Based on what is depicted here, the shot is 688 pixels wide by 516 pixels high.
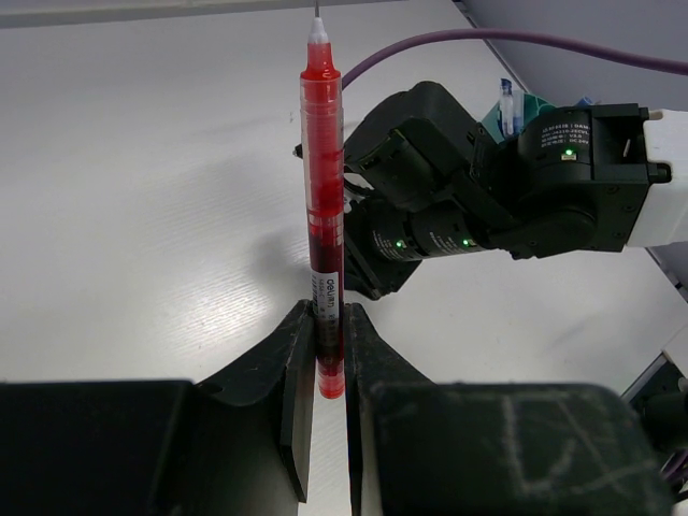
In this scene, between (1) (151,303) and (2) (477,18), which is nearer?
(1) (151,303)

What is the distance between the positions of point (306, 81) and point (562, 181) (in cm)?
17.9

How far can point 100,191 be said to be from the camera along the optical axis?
0.41 m

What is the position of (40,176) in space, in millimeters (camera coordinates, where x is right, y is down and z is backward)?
(-289, -82, -392)

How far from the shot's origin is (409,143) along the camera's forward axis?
243 mm

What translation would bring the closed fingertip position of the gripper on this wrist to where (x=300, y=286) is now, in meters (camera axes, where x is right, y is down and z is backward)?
(-0.043, 0.007, -0.289)

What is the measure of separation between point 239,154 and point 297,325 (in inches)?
15.94

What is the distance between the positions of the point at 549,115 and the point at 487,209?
68 millimetres

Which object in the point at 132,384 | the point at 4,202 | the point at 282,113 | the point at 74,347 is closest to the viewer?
the point at 132,384

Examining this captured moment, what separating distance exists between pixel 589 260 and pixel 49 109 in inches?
27.68

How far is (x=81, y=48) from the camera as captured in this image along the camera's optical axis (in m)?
0.47

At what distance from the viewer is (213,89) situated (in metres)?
0.51

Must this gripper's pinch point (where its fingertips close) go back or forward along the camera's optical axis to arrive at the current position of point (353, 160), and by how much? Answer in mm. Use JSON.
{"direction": "forward", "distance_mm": 109}

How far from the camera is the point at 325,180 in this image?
0.10m

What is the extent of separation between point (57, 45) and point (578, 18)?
2.504 ft

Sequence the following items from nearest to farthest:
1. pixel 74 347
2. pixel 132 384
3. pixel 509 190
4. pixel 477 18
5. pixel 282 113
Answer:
pixel 132 384
pixel 509 190
pixel 74 347
pixel 282 113
pixel 477 18

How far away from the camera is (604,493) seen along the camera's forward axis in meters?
0.03

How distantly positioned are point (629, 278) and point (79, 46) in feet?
2.60

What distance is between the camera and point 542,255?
0.826ft

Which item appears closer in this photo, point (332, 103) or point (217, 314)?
point (332, 103)

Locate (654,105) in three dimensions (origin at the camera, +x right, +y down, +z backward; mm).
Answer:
(484, -249, -656)

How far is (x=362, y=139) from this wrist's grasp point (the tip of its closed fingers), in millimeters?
148

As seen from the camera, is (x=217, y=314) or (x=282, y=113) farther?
(x=282, y=113)

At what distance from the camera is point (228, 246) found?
429 mm

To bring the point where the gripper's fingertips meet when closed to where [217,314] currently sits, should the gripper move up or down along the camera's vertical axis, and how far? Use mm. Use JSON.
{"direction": "down", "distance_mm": 31}

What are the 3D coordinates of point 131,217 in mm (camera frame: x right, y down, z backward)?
(-209, -45, -406)

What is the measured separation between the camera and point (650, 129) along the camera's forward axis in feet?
0.73
